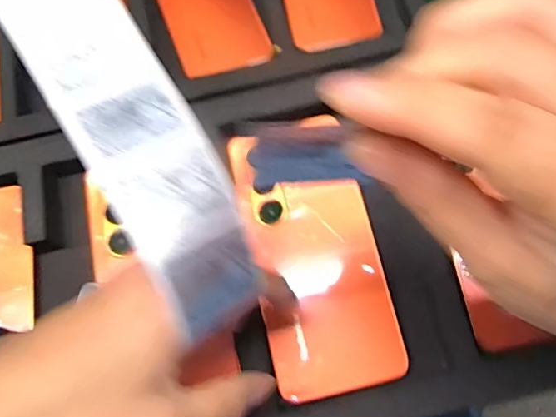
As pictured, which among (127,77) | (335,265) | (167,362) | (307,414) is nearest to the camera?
(167,362)

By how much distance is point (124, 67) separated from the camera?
21.0cm

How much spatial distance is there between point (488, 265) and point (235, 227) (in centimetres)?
10.1

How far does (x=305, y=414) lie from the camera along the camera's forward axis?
0.27 meters

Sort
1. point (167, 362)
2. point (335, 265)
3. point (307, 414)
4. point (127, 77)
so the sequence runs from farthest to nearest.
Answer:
1. point (335, 265)
2. point (307, 414)
3. point (127, 77)
4. point (167, 362)

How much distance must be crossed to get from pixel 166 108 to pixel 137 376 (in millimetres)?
106

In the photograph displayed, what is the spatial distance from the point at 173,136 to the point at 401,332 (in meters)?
0.18

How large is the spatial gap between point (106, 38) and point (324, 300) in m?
0.18

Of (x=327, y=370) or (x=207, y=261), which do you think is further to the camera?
(x=327, y=370)

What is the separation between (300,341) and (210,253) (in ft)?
0.39

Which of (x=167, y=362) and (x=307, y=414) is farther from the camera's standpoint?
(x=307, y=414)

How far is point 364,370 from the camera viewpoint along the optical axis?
276 millimetres

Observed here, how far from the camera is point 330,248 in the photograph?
30.0 cm

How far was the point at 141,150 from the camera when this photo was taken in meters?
0.19

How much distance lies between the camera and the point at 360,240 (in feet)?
0.98

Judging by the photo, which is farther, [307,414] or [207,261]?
[307,414]

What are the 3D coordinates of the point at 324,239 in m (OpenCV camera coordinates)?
(0.029, 0.020, 0.301)

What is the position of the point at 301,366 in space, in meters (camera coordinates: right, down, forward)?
(0.014, 0.093, 0.280)

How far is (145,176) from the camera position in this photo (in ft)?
0.62

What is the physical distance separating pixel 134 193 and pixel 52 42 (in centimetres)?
7.9

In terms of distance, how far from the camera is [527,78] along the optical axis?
0.11 meters

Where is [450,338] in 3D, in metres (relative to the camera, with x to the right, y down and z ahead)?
(0.101, 0.076, 0.275)

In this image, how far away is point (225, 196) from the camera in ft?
0.66
